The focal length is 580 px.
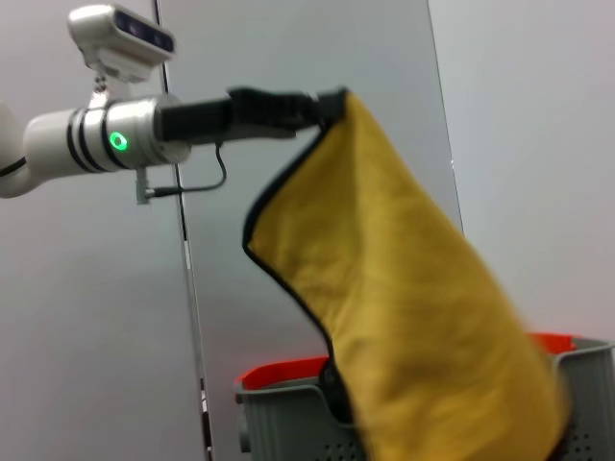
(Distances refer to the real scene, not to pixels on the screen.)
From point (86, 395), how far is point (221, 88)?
417mm

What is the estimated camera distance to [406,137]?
2.725 feet

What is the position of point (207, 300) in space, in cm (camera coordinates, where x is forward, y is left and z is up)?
(72.6, 13.4, -8.4)

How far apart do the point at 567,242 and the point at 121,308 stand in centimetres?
52.9

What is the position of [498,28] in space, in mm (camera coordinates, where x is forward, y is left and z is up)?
(735, -230, 257)

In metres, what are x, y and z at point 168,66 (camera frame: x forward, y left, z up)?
(0.764, 0.190, 0.217)

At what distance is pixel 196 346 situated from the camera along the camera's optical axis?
71.7 centimetres

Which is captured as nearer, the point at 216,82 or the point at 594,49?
the point at 594,49

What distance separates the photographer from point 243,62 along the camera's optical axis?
786 mm

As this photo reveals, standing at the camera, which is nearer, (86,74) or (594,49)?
(594,49)

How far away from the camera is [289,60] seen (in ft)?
2.628

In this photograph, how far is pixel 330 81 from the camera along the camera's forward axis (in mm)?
811

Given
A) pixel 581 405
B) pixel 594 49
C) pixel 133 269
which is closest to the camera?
pixel 581 405

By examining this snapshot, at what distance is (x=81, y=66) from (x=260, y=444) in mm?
527

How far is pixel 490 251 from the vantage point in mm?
795

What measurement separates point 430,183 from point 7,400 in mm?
604

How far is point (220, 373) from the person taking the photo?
0.720m

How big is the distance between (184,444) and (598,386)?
18.14 inches

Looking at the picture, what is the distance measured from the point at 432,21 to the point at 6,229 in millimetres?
642

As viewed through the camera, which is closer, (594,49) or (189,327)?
(594,49)

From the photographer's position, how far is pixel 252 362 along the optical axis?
732 millimetres

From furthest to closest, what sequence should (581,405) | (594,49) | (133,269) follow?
(133,269) > (594,49) > (581,405)

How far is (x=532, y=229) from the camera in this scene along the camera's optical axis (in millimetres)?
720
